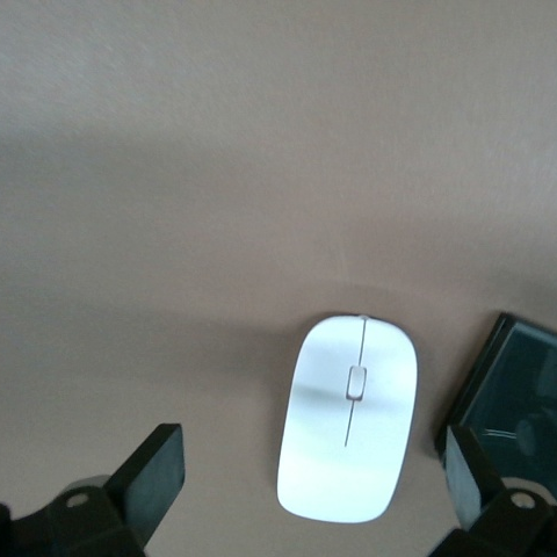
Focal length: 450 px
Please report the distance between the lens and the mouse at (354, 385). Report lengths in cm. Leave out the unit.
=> 19.3
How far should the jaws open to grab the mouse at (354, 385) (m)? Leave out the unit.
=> 0.054
